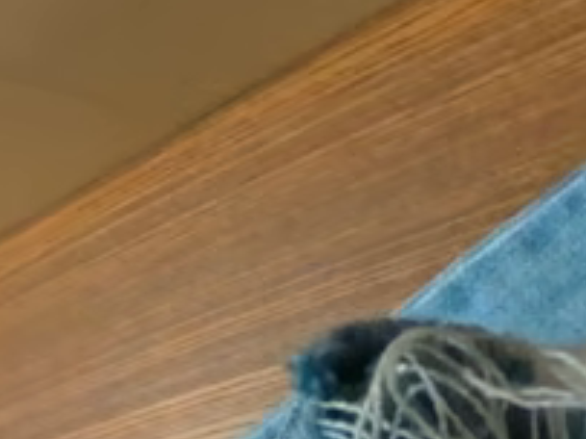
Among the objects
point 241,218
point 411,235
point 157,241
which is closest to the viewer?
point 411,235

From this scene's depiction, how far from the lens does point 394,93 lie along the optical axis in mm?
289

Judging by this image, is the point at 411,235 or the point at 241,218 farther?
the point at 241,218

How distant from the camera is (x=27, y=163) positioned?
342 millimetres

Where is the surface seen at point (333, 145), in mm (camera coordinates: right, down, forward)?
(12, -23, 299)

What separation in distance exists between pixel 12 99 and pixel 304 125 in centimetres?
9.5

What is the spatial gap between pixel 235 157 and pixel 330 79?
44mm

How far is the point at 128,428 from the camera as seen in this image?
0.327 meters

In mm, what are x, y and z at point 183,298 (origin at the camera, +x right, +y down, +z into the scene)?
(-39, 28, 325)

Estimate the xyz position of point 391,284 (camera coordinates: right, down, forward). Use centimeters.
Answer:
(2.8, 1.9, 27.4)

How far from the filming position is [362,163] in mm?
290

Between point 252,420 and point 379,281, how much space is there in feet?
0.200

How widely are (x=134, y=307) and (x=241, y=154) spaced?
0.228ft

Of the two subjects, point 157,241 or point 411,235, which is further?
point 157,241

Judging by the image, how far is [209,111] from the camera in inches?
13.03

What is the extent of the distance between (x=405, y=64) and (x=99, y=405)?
16.4cm

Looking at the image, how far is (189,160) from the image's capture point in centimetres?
34.0

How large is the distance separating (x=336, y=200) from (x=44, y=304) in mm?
144

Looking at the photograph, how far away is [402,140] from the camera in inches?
11.15

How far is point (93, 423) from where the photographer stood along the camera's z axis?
33.8 cm

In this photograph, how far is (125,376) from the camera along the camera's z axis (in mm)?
334

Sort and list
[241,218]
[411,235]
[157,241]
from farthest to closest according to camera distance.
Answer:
[157,241] → [241,218] → [411,235]
